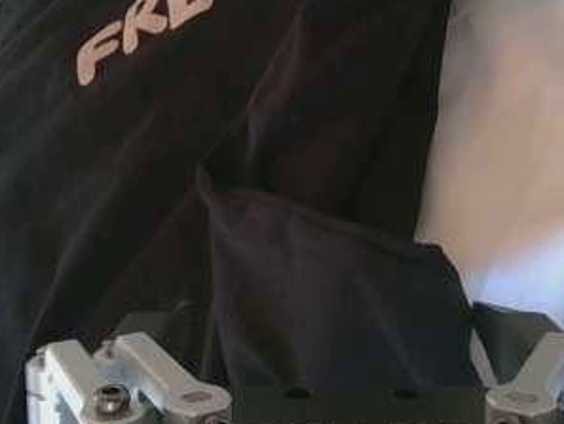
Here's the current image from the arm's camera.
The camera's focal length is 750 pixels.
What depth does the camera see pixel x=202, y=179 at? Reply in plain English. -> Maybe 33.3 centimetres.
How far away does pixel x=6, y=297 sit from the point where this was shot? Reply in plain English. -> It's about 40.5 centimetres away.
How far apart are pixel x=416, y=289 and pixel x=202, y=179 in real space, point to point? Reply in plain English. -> Approximately 12.9 centimetres.
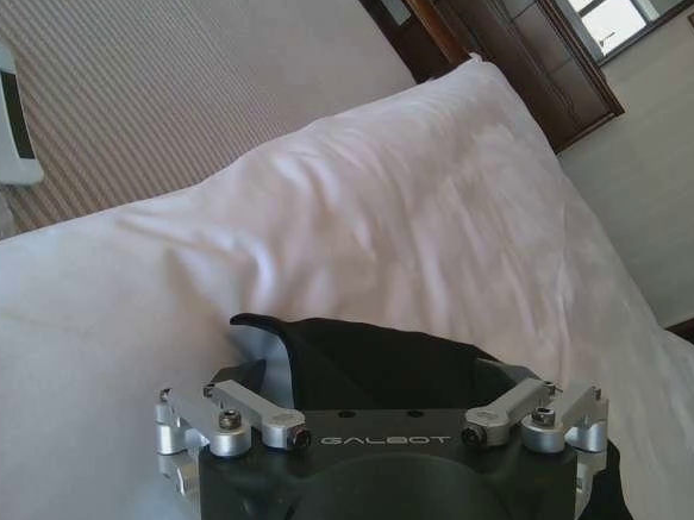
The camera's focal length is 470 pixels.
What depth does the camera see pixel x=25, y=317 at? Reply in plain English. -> Maybe 15.2 centimetres.
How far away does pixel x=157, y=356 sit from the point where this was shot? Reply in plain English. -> It's about 17.1 centimetres away.
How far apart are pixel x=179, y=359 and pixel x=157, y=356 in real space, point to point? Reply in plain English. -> Approximately 0.8 centimetres.
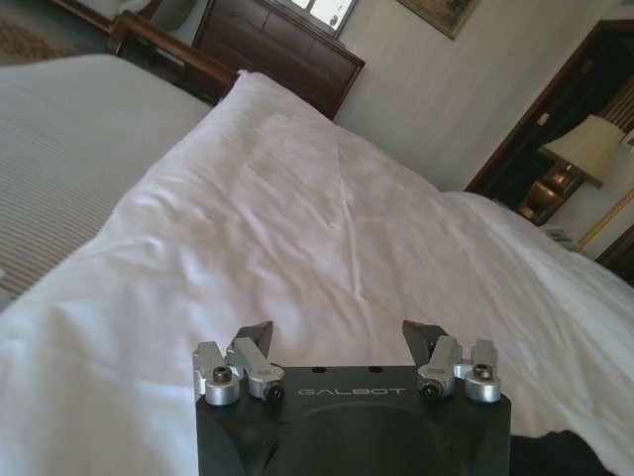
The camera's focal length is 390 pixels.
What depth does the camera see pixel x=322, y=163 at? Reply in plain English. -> Maybe 93.4 centimetres.
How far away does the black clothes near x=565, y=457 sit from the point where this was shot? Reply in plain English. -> It's about 45.0 centimetres away.
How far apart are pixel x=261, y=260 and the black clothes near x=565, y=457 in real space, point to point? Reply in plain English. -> Approximately 42.4 centimetres.
